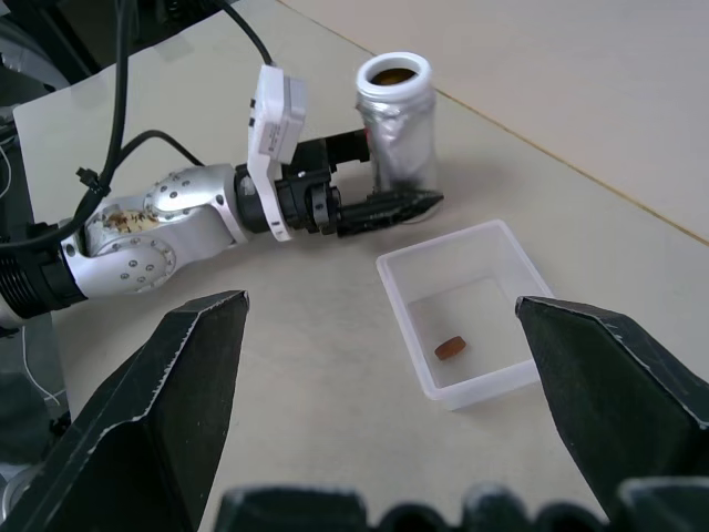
A string stretched from the spot at x=324, y=474 to the spot at x=326, y=328 would measure 0.09 meters.
The estimated distance from the spot at x=22, y=251 to the spot at x=579, y=431 is 0.31 meters.
The depth of the spot at x=459, y=428 is 0.22 meters.
